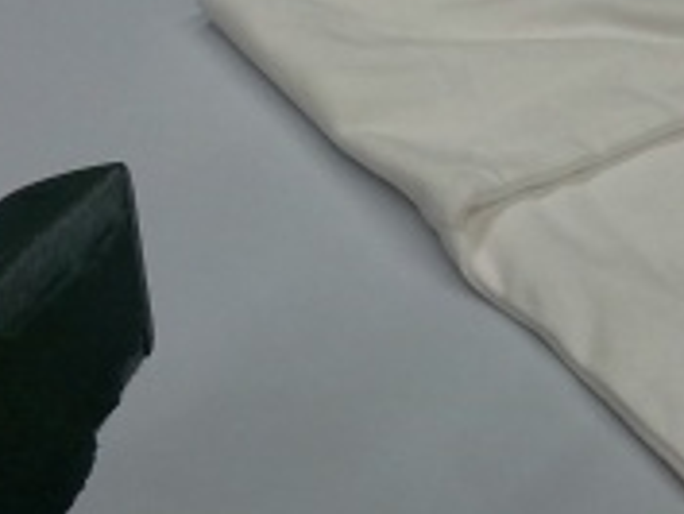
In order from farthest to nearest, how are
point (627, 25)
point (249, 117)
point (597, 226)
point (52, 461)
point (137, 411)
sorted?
point (627, 25)
point (249, 117)
point (597, 226)
point (137, 411)
point (52, 461)

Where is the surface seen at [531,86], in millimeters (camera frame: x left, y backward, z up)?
(-64, -275, 57)

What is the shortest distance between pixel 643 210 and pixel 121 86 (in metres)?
0.17

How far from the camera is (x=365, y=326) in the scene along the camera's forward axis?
0.722ft

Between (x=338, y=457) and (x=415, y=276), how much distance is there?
0.187 ft

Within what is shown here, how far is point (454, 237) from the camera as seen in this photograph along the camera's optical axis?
0.23m

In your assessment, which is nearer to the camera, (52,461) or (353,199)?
(52,461)

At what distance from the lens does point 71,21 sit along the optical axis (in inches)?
11.57

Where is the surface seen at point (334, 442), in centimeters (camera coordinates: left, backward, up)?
(0.1, -20.0, -4.3)

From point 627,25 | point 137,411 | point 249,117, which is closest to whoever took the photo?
point 137,411

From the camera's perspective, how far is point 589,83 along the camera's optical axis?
10.98 inches

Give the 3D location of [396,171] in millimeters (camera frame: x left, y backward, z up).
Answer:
(-16, -242, 25)

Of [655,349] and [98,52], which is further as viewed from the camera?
[98,52]

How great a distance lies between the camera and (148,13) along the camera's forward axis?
0.30 m

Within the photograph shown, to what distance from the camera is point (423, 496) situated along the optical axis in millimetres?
192

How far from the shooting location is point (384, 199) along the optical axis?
24.9cm

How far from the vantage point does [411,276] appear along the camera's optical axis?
23.1cm

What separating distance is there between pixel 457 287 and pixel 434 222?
0.064ft

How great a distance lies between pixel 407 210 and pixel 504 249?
0.105 ft

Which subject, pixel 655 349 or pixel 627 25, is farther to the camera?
pixel 627 25

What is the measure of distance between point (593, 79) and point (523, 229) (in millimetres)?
78

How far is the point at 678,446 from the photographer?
195mm

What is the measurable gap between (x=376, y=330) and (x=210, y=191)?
66mm
